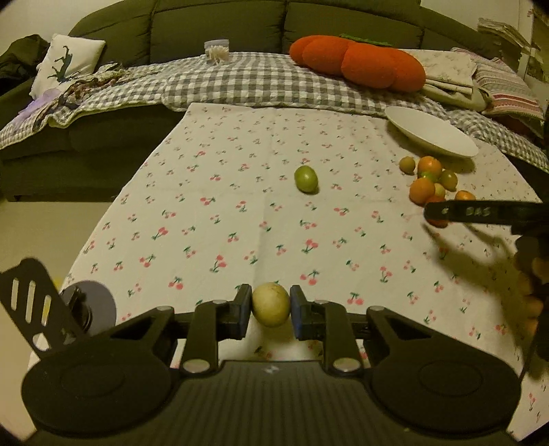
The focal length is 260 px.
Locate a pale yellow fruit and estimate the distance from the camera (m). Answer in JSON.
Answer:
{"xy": [271, 304], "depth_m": 0.135}

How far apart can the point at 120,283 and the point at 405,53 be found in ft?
2.486

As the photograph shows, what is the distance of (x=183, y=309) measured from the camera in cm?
19.5

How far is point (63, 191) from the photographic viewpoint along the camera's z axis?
28.25 inches

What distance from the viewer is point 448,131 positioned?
450 millimetres

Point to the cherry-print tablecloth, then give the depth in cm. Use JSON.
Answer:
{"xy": [261, 220], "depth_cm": 27.0}

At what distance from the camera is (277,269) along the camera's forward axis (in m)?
0.227

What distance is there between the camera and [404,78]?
18.30 inches

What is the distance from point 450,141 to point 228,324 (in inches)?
22.95

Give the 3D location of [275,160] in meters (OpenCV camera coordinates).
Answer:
(0.006, -0.102, 0.358)

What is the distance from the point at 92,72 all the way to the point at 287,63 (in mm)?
916

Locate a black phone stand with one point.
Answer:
(38, 309)

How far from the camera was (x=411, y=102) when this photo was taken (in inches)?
20.18

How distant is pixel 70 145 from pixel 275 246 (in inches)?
29.80

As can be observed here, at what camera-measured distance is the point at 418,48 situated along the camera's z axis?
75.3cm

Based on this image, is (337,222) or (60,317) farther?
(337,222)

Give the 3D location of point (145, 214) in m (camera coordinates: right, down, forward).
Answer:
(-0.146, -0.019, 0.273)

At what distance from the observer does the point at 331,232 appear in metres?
0.262

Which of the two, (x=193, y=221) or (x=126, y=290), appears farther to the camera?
(x=193, y=221)

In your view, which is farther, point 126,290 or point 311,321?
point 126,290
